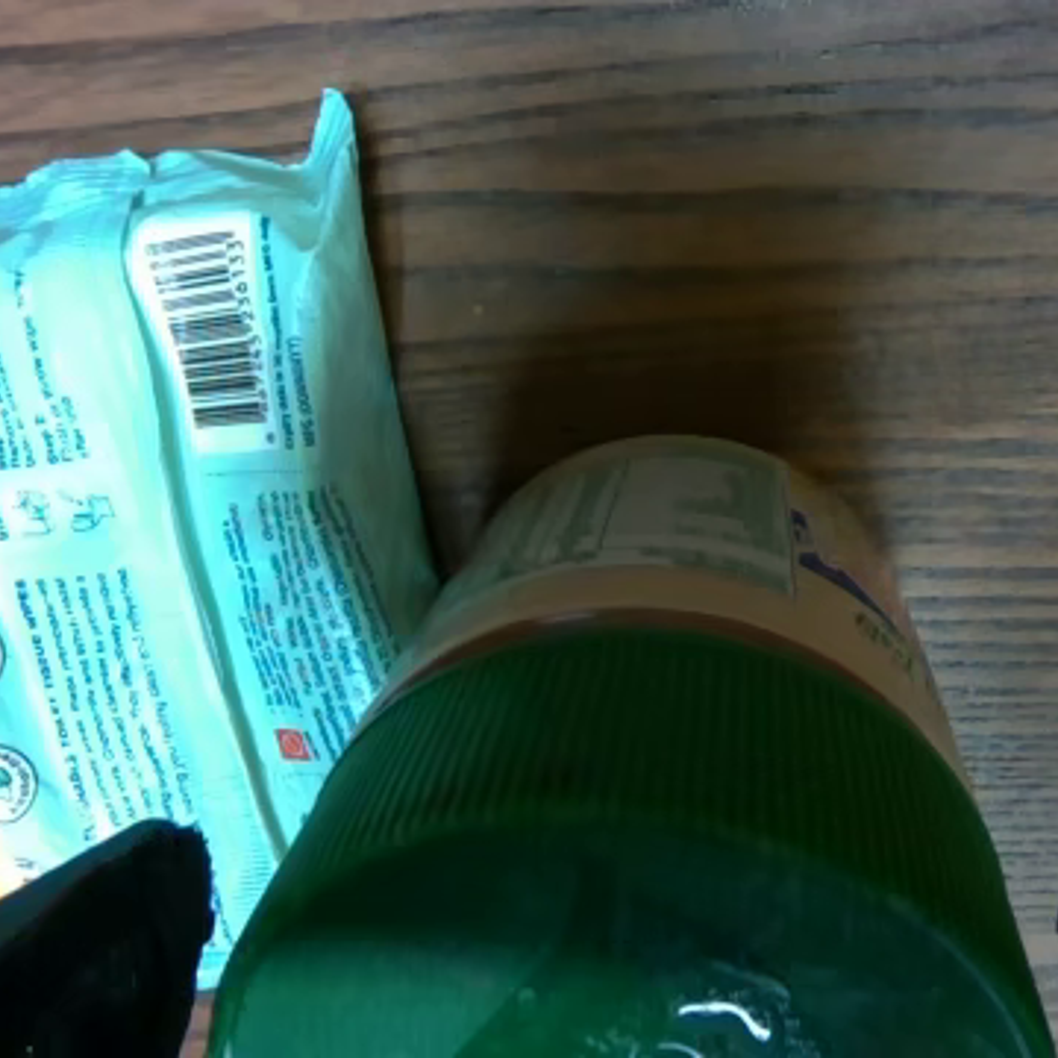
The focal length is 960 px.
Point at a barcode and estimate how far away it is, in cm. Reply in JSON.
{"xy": [201, 265], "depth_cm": 11.7}
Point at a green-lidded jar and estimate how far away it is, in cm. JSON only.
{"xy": [639, 856], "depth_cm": 6.0}
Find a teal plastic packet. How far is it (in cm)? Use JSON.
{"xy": [92, 348], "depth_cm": 12.0}
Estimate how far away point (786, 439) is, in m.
0.137
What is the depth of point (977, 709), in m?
0.150
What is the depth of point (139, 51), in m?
0.125
